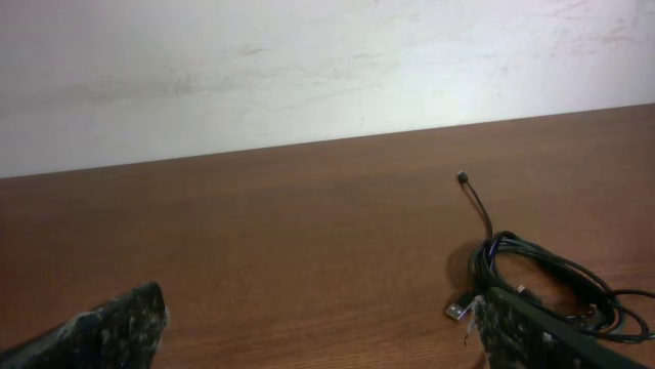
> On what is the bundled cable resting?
On the brown wooden surface.
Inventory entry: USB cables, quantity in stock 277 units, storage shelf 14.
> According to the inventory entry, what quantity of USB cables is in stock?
277 units.
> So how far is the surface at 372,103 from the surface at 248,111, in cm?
About 22.3 centimeters
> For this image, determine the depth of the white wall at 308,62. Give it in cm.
About 56.2 centimeters
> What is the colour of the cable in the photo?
The cable is black.
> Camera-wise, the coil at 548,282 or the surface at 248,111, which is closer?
The coil at 548,282
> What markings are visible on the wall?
The wall bears faint smudges and scuff marks.
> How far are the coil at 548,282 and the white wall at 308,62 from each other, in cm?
About 46.0 centimeters
